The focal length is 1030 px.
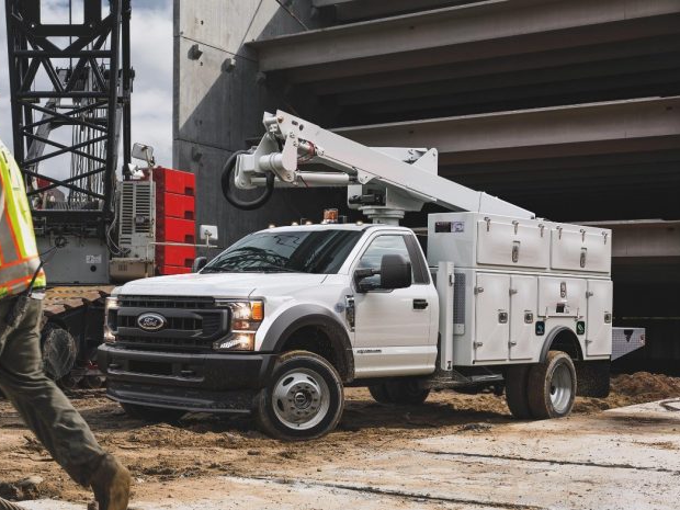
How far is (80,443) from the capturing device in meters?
4.90

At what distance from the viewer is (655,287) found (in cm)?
3332

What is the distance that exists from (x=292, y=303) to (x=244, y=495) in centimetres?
318

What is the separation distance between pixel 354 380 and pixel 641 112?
47.8 feet

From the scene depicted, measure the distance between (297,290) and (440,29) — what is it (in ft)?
54.5

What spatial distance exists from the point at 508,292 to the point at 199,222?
16.4 m

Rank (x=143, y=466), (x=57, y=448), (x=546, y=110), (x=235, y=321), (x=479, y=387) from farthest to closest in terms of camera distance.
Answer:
(x=546, y=110), (x=479, y=387), (x=235, y=321), (x=143, y=466), (x=57, y=448)

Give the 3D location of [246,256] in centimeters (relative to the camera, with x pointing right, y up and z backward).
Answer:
(-97, -1, -1074)

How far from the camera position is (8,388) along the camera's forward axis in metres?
4.92

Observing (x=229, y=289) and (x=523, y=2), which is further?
(x=523, y=2)

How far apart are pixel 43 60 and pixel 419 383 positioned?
1095 cm

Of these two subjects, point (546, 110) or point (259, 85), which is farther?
point (259, 85)

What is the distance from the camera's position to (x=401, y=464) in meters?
7.69

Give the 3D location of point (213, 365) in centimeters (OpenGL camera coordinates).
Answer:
(-110, -96, -900)

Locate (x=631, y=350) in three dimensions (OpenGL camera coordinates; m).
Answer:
(4.11, -1.35, -14.45)

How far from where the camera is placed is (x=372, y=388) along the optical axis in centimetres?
1317

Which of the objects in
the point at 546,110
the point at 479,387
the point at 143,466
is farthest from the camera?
the point at 546,110

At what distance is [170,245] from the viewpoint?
16273 mm

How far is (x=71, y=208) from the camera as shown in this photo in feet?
58.4

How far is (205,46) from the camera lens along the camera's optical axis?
84.9 feet

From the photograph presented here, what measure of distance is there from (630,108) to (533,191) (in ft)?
30.9

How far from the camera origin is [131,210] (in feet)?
53.7

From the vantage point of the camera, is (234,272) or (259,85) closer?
(234,272)
